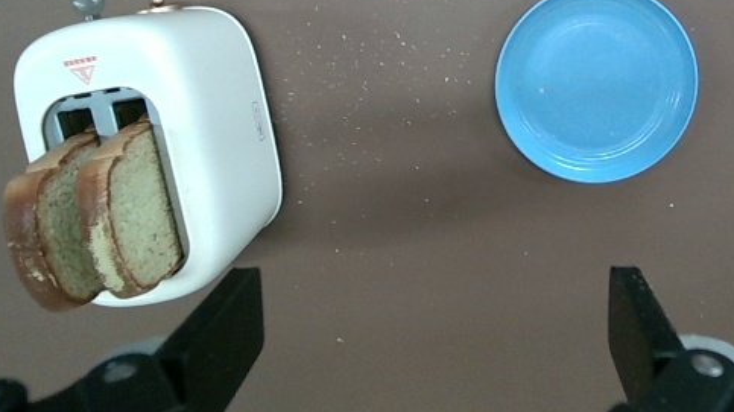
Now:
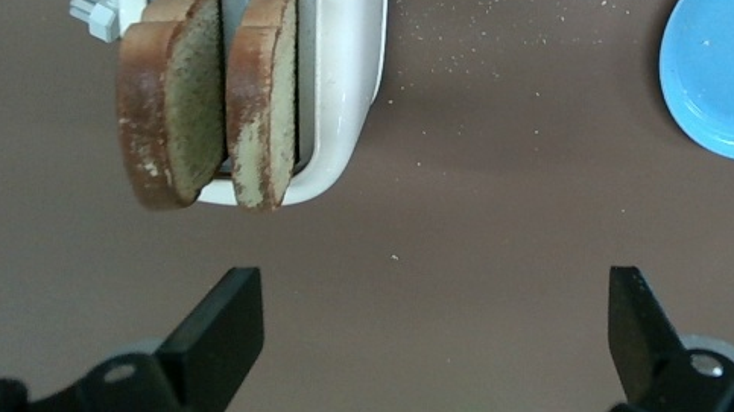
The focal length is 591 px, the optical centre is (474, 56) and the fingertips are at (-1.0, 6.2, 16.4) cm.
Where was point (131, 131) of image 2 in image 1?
[17, 250]
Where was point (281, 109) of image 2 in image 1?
[142, 215]
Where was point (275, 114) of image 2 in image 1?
[128, 219]
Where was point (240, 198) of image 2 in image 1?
[107, 285]
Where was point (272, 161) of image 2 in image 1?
[127, 252]
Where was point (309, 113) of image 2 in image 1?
[180, 217]
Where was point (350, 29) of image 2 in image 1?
[197, 146]
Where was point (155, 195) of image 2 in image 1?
[49, 296]
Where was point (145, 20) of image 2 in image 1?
[28, 172]
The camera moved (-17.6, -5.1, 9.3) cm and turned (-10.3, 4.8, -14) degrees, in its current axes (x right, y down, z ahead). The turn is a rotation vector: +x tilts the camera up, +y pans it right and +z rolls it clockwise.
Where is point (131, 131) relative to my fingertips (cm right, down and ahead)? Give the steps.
Same point in image 1: (17, 250)
Lens distortion: small
Without the rotation = (17, 250) rotated by (10.3, -4.8, 14) degrees = (-77, 23)
Disparity in x = -77 − 131 = -208 px
Pixels from centre = -77 − 474 = -551 px
Depth = (focal length × move right − pixels from centre × move ahead) / disparity = (591 × (-17.6) − (-551) × 9.3) / (-208) = (-10401.6 − (-5124.3)) / (-208) = -5277.3 / (-208) = 25.4 cm
Right of the camera ≈ -14.9 cm
Down from the camera ≈ 3.3 cm
From the fingertips = (right, down, depth) − fingertips = (-14.9, 3.3, 25.4) − (-1.0, 6.2, 16.4) = (-13.9, -2.9, 9.0) cm
Between the fingers? no
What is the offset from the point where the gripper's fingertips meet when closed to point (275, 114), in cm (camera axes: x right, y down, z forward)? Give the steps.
Same point in image 1: (128, 219)
Lens distortion: small
Without the rotation = (128, 219) rotated by (10.3, -4.8, 14) degrees = (49, 19)
Disparity in x = 49 − 275 = -226 px
Pixels from centre = 49 − 474 = -425 px
Depth = (focal length × move right − pixels from centre × move ahead) / disparity = (591 × (-17.6) − (-425) × 9.3) / (-226) = (-10401.6 − (-3952.5)) / (-226) = -6449.1 / (-226) = 28.5 cm
Right of the camera = (x − centre x) × depth / focal length = (275 − 474) × 28.5 / 591 = -9.6 cm
Down from the camera = (y − centre y) × depth / focal length = (114 − 56) × 28.5 / 591 = 2.8 cm
From the fingertips = (right, down, depth) − fingertips = (-9.6, 2.8, 28.5) − (-1.0, 6.2, 16.4) = (-8.6, -3.4, 12.1) cm
Between the fingers? no
